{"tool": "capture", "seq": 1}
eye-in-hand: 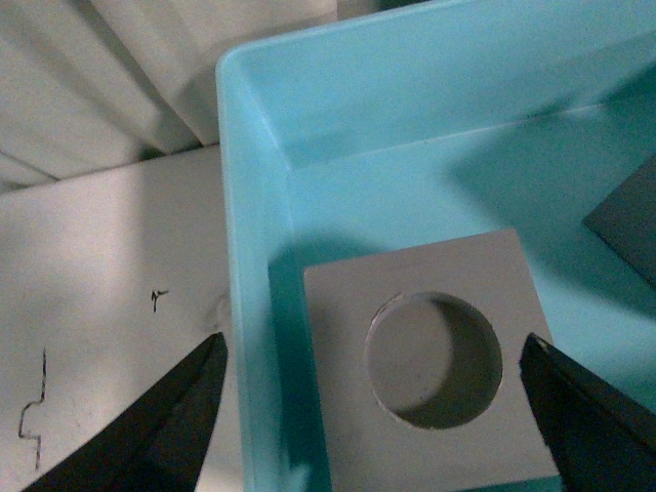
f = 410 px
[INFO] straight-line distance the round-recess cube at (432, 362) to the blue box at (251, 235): 0.093 meters.
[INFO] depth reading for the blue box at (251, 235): 0.182 meters.
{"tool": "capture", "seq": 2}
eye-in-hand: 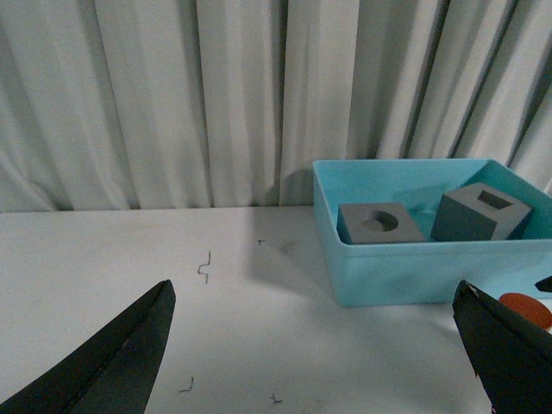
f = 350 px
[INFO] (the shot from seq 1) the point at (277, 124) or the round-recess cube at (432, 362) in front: The round-recess cube at (432, 362).
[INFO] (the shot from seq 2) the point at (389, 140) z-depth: 0.574 meters.
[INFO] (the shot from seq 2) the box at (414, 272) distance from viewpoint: 0.399 meters.
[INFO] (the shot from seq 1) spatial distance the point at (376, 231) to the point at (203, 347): 0.185 meters.
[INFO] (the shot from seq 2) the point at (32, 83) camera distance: 0.482 meters.
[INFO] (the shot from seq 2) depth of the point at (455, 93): 0.531 meters.
